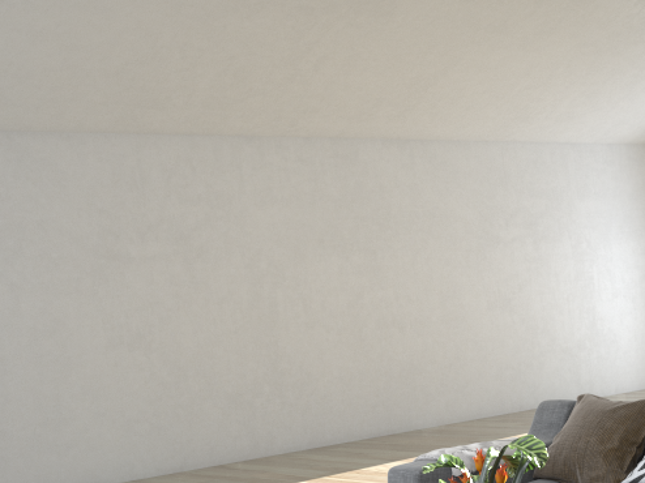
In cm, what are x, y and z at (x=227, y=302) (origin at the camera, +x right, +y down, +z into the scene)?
(-79, 52, 991)

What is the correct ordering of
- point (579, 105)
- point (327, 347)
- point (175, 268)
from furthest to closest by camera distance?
point (579, 105)
point (327, 347)
point (175, 268)

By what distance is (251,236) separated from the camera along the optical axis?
1011 centimetres

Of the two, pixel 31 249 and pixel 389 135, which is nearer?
pixel 31 249

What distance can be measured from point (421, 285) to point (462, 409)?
1297 millimetres

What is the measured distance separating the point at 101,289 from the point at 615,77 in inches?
211

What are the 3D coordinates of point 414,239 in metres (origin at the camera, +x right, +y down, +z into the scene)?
(0.88, -0.02, 11.08)

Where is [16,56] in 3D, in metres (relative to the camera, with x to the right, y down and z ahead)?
(-2.08, -1.25, 8.24)

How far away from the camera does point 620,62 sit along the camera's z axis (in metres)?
11.0

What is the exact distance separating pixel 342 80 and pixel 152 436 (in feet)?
10.9

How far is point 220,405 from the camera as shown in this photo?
32.0 ft

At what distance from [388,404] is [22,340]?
3.45 m

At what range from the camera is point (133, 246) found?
9499 mm

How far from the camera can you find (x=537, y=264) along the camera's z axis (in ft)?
39.2

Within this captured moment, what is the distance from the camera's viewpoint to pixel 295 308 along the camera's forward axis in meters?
10.3

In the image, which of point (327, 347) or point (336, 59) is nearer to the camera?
point (336, 59)

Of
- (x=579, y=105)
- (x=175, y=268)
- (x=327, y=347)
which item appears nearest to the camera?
(x=175, y=268)

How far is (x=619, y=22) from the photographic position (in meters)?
10.2

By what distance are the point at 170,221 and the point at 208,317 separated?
858 millimetres

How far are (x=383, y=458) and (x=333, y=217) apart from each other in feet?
8.39

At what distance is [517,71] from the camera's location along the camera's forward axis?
34.5 feet

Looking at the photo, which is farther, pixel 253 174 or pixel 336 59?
pixel 253 174

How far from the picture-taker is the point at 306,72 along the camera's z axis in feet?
31.2
